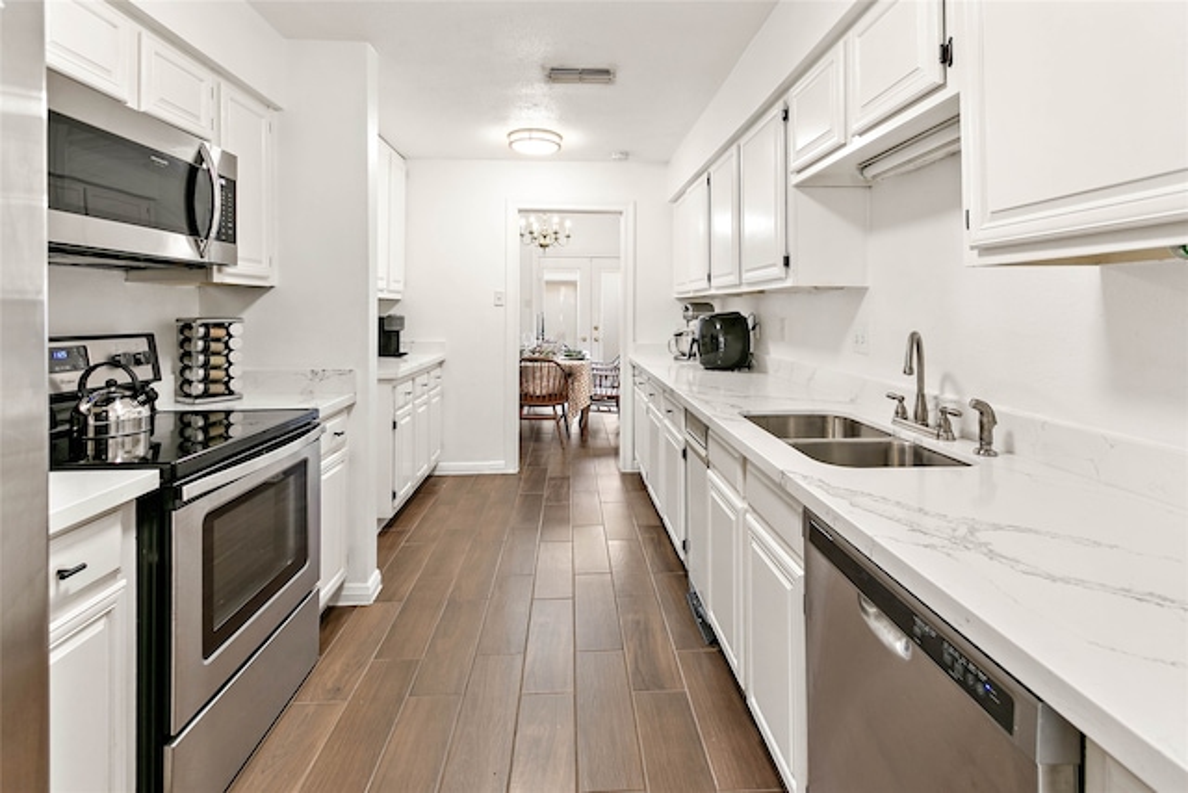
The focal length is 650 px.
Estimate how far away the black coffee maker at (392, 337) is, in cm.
462.9
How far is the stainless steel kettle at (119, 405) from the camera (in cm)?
164.3
